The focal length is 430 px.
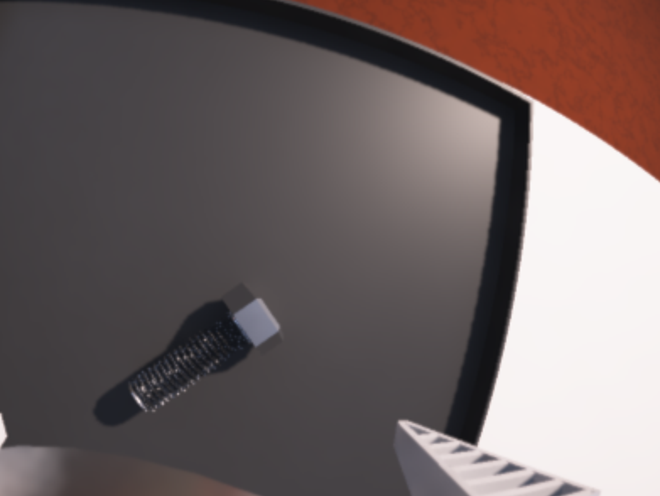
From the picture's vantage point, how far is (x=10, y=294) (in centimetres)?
14.4

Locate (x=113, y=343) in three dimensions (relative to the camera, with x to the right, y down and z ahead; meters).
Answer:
(-0.089, 0.038, 0.157)

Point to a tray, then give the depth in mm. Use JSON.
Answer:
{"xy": [184, 193], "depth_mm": 170}

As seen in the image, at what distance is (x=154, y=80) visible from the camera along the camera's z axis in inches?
6.63

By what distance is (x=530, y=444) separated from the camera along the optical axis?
0.222 m

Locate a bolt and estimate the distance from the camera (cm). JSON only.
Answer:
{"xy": [210, 348], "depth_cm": 15.3}

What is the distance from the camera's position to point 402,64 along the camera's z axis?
204 mm

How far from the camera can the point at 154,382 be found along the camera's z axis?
0.472 feet

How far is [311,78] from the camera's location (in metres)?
0.189

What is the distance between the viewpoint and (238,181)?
0.177 meters

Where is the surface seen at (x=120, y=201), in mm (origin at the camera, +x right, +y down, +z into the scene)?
(-86, -21, 162)

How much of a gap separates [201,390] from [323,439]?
0.199 feet

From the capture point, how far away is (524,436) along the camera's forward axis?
0.724 ft
